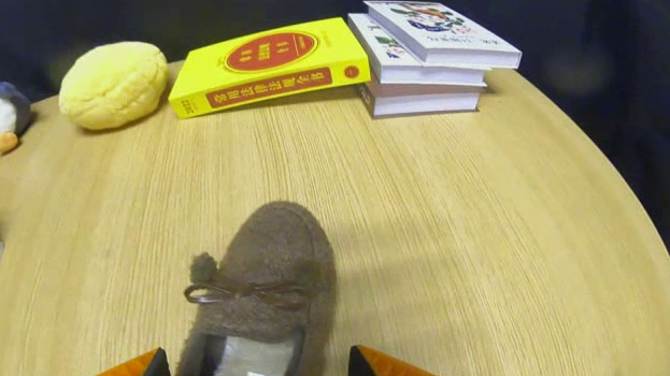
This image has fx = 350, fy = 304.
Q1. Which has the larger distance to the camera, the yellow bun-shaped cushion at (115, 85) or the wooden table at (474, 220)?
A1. The yellow bun-shaped cushion.

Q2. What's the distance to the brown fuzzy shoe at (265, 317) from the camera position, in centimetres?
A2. About 18.0 centimeters.

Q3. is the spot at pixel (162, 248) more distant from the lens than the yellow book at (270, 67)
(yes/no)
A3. No.

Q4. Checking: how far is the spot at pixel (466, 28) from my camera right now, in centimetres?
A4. About 45.7 centimeters.

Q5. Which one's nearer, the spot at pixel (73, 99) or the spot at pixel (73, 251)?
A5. The spot at pixel (73, 251).

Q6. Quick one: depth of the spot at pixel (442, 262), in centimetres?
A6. About 29.2 centimeters.

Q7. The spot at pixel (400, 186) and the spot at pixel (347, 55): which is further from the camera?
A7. The spot at pixel (347, 55).

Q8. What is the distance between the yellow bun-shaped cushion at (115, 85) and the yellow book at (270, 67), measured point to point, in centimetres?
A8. About 20.4 centimeters.

